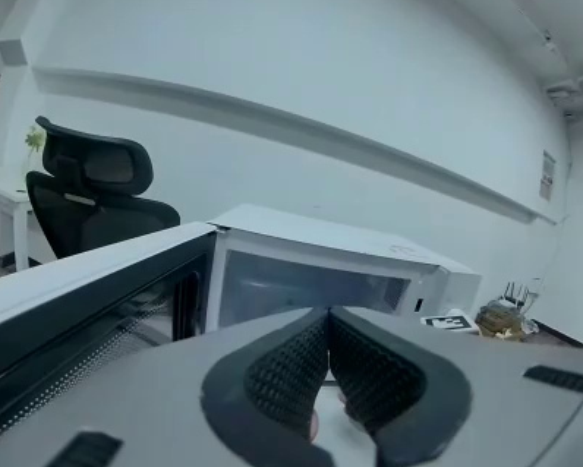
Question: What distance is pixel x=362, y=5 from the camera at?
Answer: About 96.3 cm from the camera.

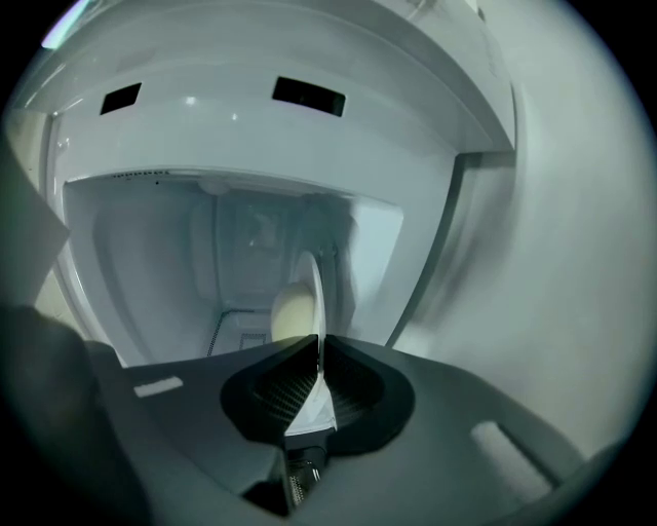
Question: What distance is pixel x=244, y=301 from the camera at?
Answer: About 34.0 cm from the camera.

